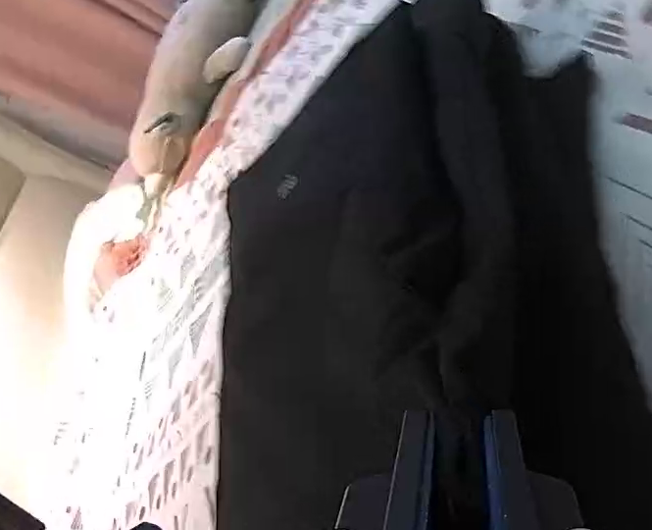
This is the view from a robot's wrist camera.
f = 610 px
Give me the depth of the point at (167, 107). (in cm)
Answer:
140.8 cm
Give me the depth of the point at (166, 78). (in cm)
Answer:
143.4 cm
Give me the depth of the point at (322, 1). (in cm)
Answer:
88.4 cm
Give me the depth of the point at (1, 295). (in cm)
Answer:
157.8 cm
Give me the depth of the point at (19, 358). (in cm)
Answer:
148.5 cm
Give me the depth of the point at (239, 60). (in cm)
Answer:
136.6 cm
